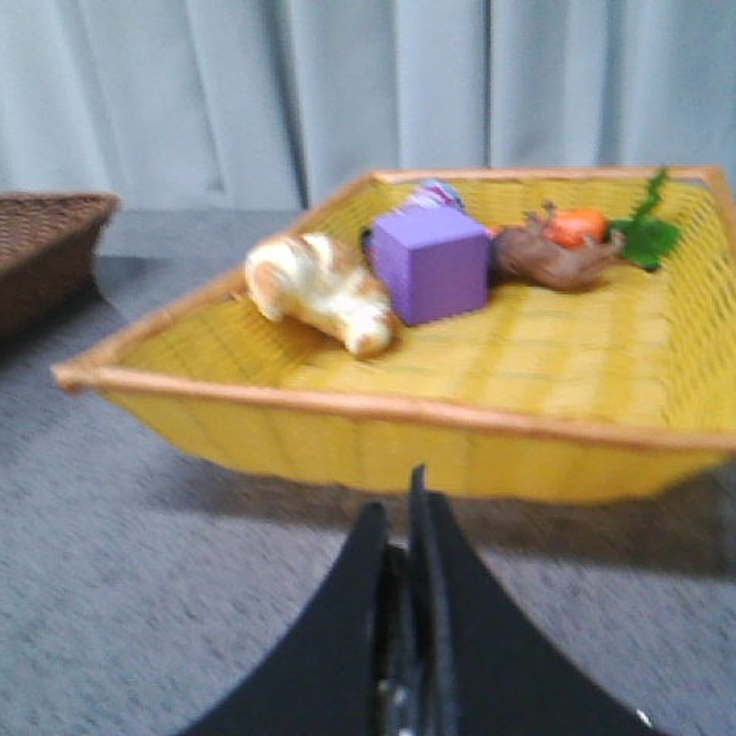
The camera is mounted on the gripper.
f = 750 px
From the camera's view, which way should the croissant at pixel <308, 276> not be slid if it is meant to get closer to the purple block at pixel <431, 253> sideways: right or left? left
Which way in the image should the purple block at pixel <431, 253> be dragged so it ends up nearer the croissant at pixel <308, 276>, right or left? left
